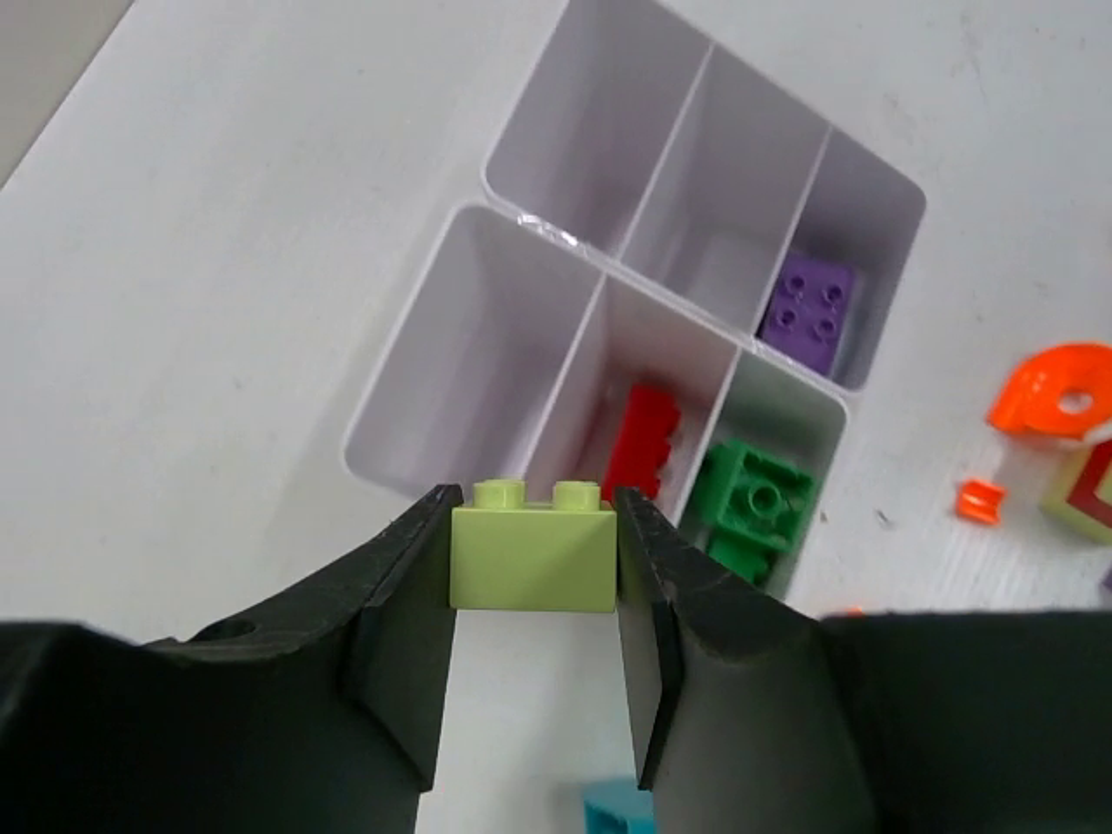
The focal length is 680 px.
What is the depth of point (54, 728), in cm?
3.6
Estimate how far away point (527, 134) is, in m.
0.232
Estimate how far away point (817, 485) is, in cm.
25.0
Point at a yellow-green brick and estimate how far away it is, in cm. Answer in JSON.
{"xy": [523, 556], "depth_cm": 12.9}
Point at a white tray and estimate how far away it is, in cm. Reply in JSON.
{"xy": [657, 174], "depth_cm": 22.8}
